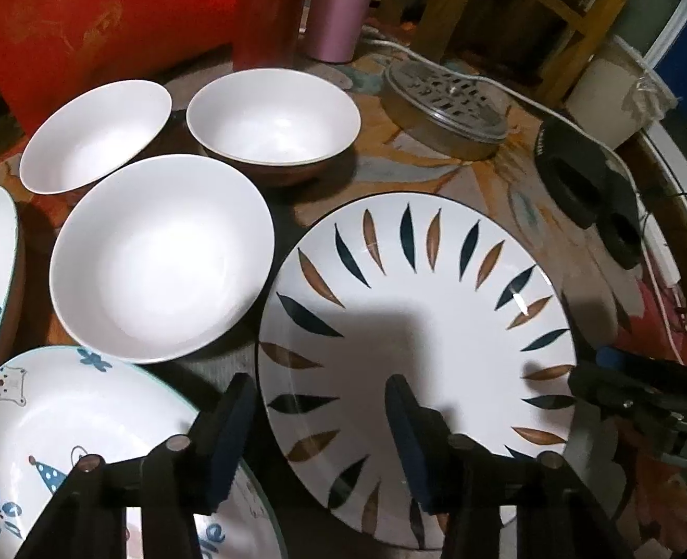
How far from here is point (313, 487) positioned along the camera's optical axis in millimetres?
110

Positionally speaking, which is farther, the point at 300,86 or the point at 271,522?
the point at 300,86

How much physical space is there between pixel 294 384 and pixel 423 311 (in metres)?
0.09

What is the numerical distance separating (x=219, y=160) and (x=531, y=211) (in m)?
0.28

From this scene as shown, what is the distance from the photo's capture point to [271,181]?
17.7cm

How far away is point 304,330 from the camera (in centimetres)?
15.9

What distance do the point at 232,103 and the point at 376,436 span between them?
0.760 feet

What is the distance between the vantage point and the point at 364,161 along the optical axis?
24.2cm

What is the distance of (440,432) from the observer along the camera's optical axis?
0.249 ft

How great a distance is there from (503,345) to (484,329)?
1.9 centimetres

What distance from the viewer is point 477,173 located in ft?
0.91

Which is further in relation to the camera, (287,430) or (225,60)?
(225,60)

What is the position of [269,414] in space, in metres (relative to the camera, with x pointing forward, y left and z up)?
(0.118, 0.029, -0.054)

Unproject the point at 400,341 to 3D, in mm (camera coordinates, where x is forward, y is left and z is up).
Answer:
(181, -33, -36)

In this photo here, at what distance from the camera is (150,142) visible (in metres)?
0.14

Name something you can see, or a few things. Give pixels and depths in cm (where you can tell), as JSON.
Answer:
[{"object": "pink tumbler", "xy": [340, 5]}, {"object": "round metal lid", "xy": [445, 105], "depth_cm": 25.6}, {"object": "red bottle", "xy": [268, 0]}, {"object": "red bag", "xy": [80, 21]}]

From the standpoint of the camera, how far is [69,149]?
0.16m

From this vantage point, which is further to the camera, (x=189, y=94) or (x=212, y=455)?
(x=189, y=94)
